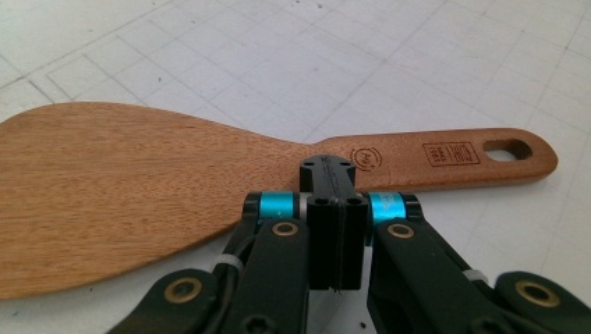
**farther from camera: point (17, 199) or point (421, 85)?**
Point (421, 85)

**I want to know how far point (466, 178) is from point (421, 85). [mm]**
57 millimeters

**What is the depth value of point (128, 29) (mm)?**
164 millimeters

